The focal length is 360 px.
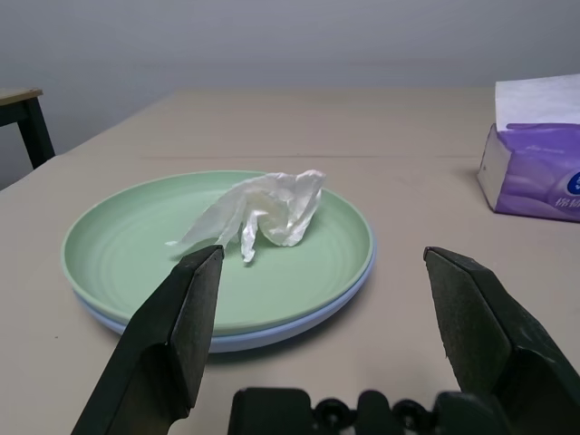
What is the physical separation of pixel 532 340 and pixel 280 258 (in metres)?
0.167

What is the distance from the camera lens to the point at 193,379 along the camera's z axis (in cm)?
8.6

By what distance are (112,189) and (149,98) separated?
112.4 cm

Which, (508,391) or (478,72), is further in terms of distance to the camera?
(478,72)

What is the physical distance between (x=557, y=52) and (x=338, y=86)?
787 mm

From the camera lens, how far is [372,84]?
1.301 metres

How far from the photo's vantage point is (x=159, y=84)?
1303 millimetres

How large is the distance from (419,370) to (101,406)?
0.148m

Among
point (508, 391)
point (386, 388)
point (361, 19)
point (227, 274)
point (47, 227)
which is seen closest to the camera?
point (508, 391)

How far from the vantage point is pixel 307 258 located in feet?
0.749

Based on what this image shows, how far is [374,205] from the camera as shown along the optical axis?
0.324 meters

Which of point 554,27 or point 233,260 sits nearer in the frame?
point 233,260

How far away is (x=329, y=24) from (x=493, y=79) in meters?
0.641

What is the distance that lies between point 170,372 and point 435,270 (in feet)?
0.263

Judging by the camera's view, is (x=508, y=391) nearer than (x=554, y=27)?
Yes

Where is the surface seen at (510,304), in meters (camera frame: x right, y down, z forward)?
(0.051, 0.019, 0.083)

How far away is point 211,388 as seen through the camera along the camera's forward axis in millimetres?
160

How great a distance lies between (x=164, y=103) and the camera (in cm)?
77.0

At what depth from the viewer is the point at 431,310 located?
204 millimetres

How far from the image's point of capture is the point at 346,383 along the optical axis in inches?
6.39

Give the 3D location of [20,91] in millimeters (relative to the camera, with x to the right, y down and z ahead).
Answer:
(-709, -340, 913)

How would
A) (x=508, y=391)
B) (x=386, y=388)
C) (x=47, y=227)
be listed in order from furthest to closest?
(x=47, y=227), (x=386, y=388), (x=508, y=391)

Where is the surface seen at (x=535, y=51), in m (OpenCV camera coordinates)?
(0.867, -0.609, 1.250)
